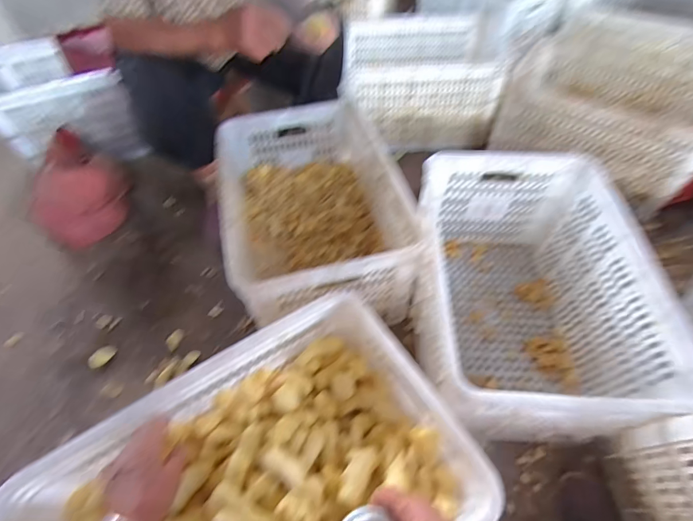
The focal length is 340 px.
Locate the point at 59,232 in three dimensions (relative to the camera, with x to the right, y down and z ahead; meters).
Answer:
(-0.802, -0.077, 0.960)

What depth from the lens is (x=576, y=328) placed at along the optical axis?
2.444 ft

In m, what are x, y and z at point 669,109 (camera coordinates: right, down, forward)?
(0.967, -0.449, 1.030)

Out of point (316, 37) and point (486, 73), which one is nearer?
point (316, 37)

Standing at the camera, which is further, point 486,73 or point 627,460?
point 486,73

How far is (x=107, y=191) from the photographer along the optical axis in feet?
3.282

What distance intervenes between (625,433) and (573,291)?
0.288m

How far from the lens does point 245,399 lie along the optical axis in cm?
54.6

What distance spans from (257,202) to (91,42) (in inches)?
32.39

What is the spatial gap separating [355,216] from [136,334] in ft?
2.004

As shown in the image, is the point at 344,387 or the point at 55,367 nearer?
the point at 344,387

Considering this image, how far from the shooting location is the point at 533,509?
60.8 cm

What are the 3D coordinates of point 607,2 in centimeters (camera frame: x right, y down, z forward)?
(108.5, -106.9, 143.8)

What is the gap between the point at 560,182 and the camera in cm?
78.2

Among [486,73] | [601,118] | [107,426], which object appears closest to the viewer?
[107,426]

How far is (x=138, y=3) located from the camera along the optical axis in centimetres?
67.7

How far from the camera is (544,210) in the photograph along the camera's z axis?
836 millimetres

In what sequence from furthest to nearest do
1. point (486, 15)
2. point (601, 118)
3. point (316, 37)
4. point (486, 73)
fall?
1. point (486, 15)
2. point (486, 73)
3. point (601, 118)
4. point (316, 37)

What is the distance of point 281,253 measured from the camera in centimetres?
83.6

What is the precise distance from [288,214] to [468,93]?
69.2cm

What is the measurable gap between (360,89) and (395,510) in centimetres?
105.4

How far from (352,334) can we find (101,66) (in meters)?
1.245

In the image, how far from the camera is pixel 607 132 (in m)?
0.892
